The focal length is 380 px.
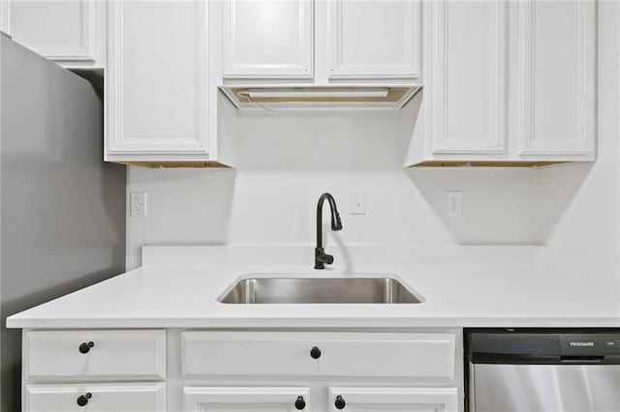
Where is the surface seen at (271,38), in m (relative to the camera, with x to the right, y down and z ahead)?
(-0.15, -0.64, 1.43)

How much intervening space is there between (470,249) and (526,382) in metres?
0.81

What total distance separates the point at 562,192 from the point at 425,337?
105 cm

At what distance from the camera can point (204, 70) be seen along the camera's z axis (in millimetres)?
1437

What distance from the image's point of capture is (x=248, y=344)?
107cm

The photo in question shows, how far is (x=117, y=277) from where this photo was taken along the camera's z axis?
1596 millimetres

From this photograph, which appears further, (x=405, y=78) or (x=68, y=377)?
(x=405, y=78)

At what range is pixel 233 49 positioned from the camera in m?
1.43

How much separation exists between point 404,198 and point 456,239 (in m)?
0.32

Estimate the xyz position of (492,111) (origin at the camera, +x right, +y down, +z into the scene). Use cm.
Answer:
(70, -36, 144)

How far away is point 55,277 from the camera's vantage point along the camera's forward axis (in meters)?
1.31

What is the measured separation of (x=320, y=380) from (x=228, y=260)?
866 millimetres

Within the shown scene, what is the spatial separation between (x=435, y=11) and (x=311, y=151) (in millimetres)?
777

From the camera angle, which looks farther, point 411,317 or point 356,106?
point 356,106

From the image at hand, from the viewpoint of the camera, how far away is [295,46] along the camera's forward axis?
1.43m

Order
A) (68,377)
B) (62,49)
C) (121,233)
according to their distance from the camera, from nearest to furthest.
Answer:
(68,377) → (62,49) → (121,233)

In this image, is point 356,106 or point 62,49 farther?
point 356,106

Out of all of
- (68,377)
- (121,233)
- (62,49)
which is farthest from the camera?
(121,233)

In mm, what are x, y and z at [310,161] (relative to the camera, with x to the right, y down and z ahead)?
(2, -219, 1821)

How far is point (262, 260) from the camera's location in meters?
1.80

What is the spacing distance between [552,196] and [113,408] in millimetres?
1878

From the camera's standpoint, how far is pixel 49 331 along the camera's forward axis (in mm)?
1054

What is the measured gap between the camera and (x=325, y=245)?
1.81m
